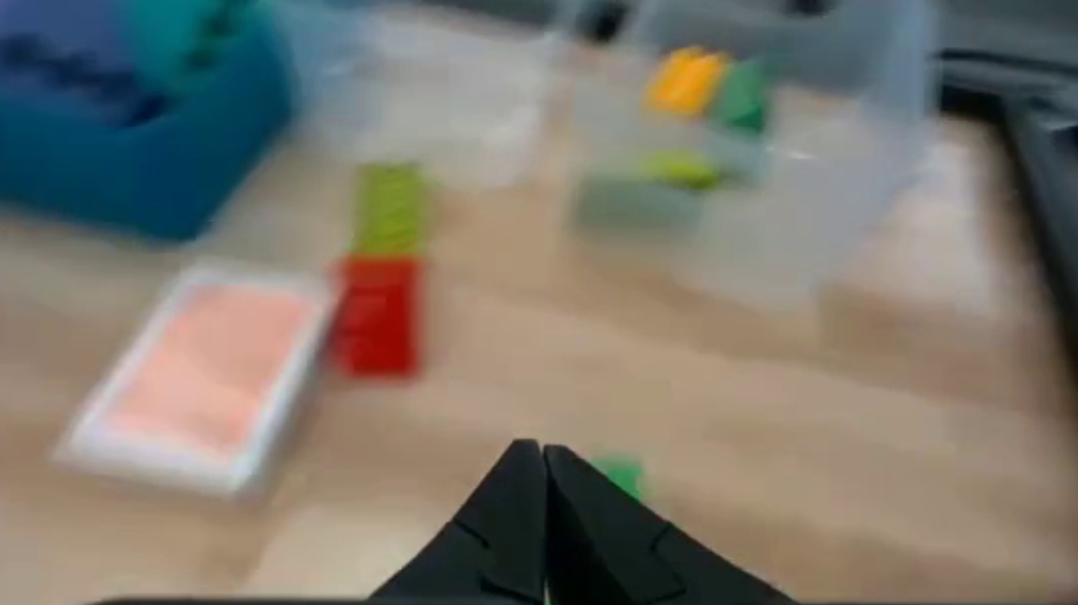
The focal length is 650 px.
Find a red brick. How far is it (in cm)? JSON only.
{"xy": [376, 319], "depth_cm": 24.3}
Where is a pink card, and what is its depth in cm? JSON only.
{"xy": [206, 376], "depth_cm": 23.6}
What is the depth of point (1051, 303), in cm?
31.3
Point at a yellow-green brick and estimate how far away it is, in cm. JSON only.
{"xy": [392, 204], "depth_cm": 31.2}
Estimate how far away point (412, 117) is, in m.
0.370
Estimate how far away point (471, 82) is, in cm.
39.6
